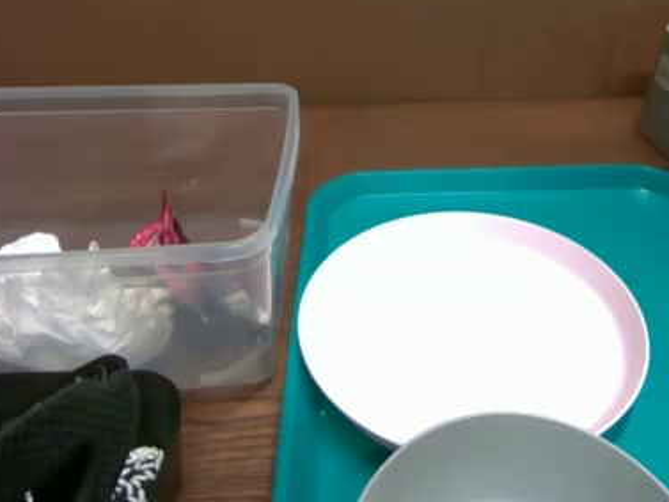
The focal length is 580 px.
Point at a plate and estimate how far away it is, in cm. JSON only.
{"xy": [471, 318], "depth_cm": 33.1}
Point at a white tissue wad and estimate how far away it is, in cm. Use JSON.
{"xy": [52, 318], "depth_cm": 24.4}
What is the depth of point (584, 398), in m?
0.283
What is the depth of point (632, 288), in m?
0.363
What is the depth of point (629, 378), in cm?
28.5
